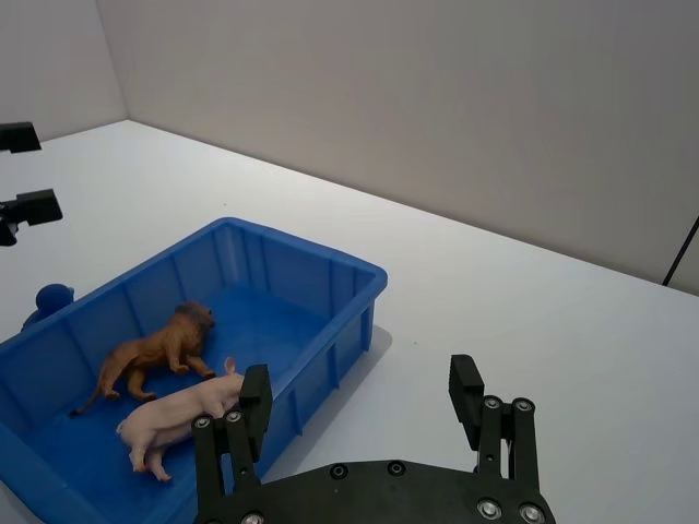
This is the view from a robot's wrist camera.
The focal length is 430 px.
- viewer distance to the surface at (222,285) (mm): 418
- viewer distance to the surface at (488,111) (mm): 459
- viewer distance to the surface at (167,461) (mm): 280
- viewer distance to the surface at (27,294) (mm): 425
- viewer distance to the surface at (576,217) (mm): 459
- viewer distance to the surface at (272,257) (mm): 389
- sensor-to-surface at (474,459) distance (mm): 288
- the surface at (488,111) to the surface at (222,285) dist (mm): 332
